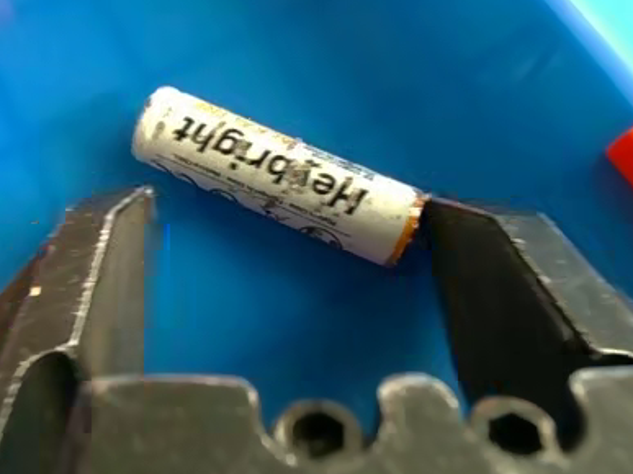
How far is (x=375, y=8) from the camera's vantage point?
12.7cm

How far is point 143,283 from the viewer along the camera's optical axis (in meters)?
0.104

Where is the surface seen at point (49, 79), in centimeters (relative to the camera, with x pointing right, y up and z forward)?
(-5.1, 3.0, 11.7)

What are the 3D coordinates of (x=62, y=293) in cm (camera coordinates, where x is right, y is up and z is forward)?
(-2.8, -0.6, 6.9)

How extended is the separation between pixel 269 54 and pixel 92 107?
0.035 metres

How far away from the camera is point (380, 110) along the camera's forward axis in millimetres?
120

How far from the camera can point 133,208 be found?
0.099 metres

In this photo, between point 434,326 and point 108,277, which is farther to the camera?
point 434,326

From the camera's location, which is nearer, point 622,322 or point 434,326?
point 622,322

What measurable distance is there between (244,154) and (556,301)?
0.172 ft

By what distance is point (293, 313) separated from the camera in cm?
10.9

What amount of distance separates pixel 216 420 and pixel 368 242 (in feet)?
0.174

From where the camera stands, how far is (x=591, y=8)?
0.130 m

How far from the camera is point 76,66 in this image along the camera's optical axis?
4.68 inches

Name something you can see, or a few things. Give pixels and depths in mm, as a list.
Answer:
- single battery (278, 187): 104 mm

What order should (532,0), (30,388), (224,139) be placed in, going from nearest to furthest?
(30,388) → (224,139) → (532,0)

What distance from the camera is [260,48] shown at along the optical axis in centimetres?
12.3
